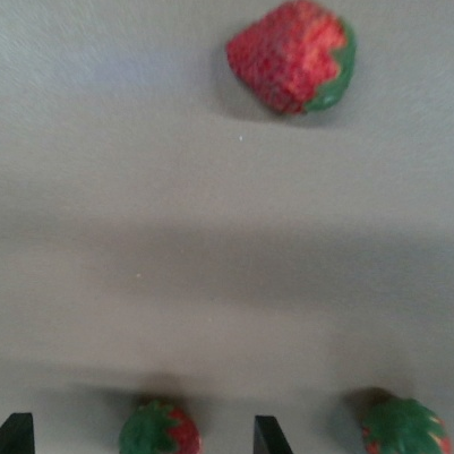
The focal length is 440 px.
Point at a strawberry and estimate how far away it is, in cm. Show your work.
Location: (292, 57)
Edge pixels: (261, 19), (340, 97)
Apparent size = √((340 - 261)² + (97 - 19)²) = 111 px
Real size ≈ 3.4 cm
Distance from the camera = focal length × real size / apparent size = 440 × 3.4 / 111 = 13.5 cm
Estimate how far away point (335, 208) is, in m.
0.163
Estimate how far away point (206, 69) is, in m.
0.151
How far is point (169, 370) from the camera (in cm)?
18.4
